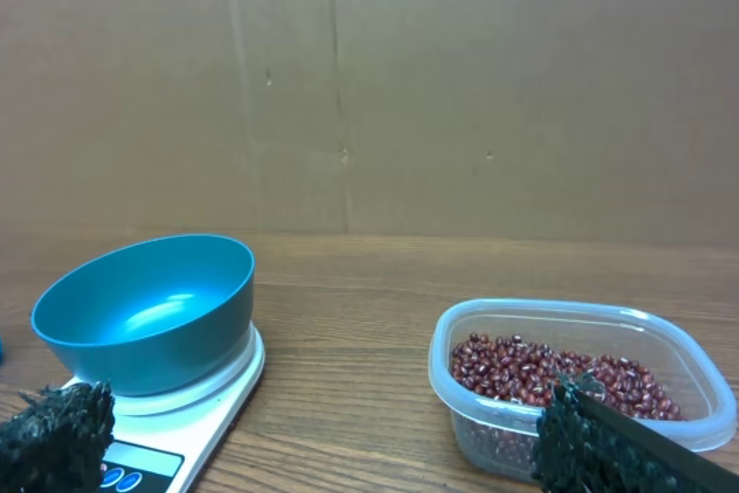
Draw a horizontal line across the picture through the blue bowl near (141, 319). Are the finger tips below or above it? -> Below
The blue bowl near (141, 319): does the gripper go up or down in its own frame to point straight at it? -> Down
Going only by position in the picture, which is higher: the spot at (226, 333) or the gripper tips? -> The spot at (226, 333)
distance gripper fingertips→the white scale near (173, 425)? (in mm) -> 266 millimeters
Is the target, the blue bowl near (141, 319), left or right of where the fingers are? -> Left
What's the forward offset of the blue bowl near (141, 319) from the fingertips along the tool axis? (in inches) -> 10.7 inches
